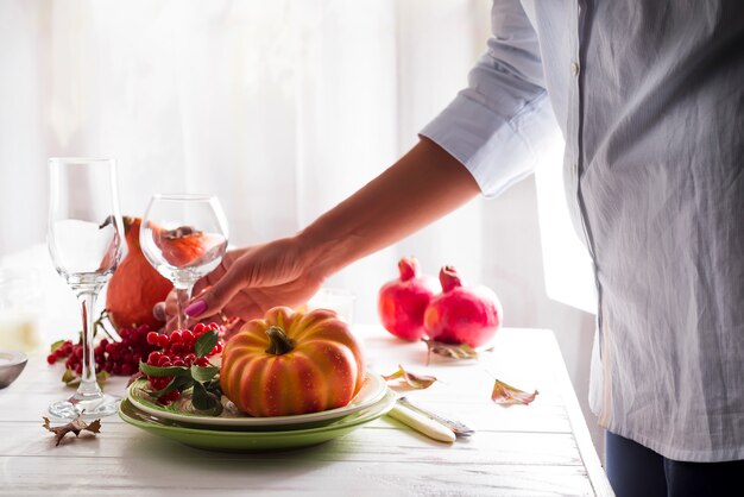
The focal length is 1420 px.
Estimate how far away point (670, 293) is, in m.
1.170
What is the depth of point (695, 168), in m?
1.136
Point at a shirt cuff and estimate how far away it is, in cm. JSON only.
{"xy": [492, 139], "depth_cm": 147.9}
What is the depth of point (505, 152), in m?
1.487
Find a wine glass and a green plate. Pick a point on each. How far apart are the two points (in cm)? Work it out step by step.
Wine glass: pixel (84, 258), depth ≈ 125.0 cm
Green plate: pixel (252, 438), depth ≈ 112.1 cm
Difference in the image plane ≈ 21.2 cm
Depth difference = 125.0 − 112.1 = 12.9 cm
Distance = √(difference in the image plane² + depth difference²) = √(21.2² + 12.9²) = 24.8 cm
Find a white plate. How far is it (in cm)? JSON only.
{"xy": [246, 421], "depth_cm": 112.8}
